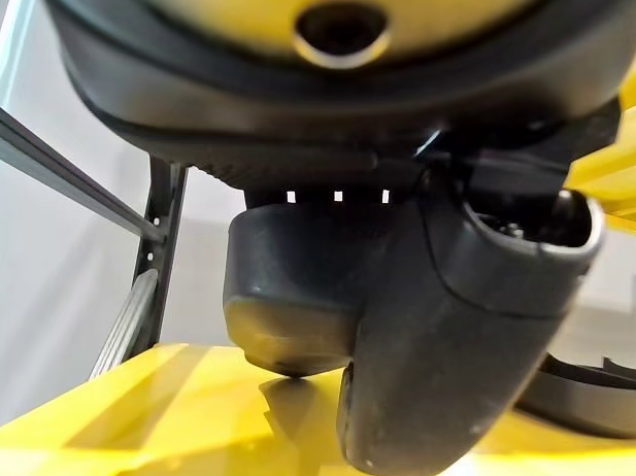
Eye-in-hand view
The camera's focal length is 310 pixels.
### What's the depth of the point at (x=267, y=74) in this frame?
~0.053 metres

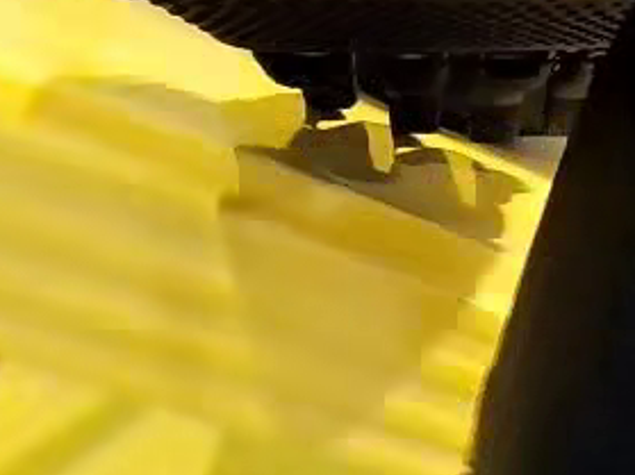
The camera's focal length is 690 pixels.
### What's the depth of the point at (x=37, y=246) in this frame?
~0.142 metres

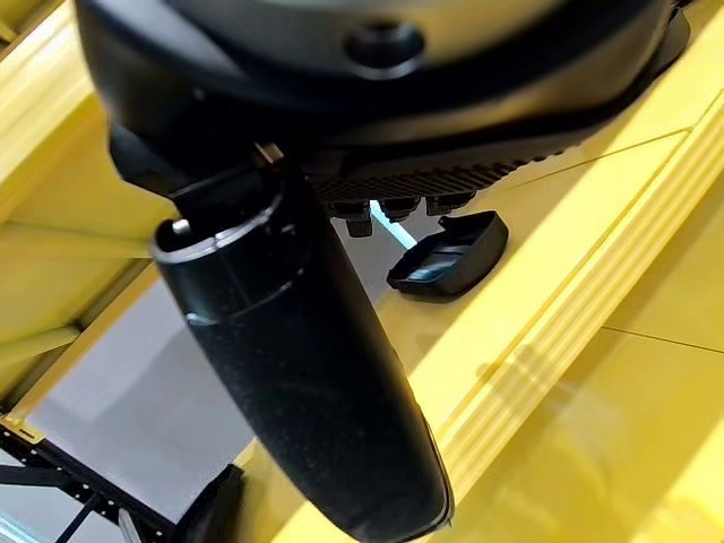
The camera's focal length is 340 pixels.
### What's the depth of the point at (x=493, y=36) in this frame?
~0.044 metres

